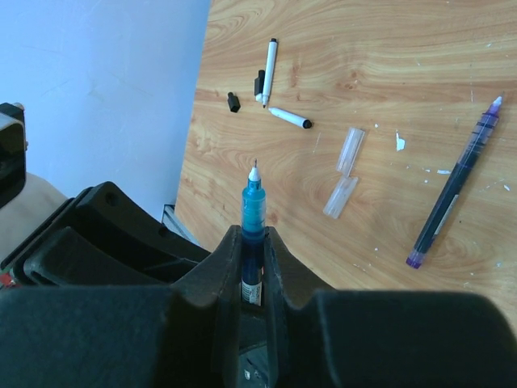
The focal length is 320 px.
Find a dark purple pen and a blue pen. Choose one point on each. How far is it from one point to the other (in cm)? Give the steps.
Dark purple pen: at (487, 123), depth ≈ 18.7 cm
Blue pen: at (254, 194), depth ≈ 12.1 cm
Gap in the image plane ≈ 14.6 cm
Depth gap = 18.7 - 12.1 = 6.6 cm
Distance = sqrt(gap in the image plane^2 + depth gap^2) = sqrt(14.6^2 + 6.6^2) = 16.0 cm
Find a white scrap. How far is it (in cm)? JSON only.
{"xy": [401, 143], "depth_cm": 24.3}
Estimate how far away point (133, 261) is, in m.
0.165
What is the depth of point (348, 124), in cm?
28.9
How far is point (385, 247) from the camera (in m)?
0.247
